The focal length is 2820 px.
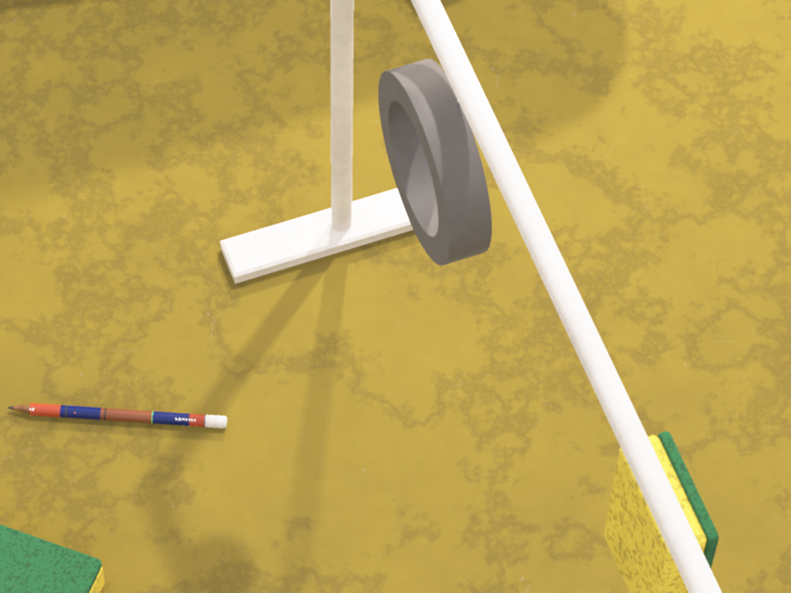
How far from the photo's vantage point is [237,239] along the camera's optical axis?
1.87m

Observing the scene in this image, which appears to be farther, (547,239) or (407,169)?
(407,169)

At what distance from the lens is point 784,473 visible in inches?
70.72

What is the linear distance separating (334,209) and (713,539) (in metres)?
0.58

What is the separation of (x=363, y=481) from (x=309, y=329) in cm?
11.8

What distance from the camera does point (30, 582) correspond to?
1713 millimetres

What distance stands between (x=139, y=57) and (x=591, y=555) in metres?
0.49

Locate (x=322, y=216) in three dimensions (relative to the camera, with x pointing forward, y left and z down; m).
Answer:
(1.879, 0.049, -0.053)

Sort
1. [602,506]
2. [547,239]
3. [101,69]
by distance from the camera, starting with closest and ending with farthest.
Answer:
[547,239] < [602,506] < [101,69]

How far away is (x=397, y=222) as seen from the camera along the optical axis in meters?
1.88

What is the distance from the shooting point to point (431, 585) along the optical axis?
5.744ft

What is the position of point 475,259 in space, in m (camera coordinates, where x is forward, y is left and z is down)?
(1.877, -0.053, -0.024)

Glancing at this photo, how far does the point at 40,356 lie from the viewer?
183.2 cm

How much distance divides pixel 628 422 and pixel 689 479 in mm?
44

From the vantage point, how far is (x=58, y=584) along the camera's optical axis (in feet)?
5.62

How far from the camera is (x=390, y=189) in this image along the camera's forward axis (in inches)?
75.01

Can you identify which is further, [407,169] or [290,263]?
[290,263]
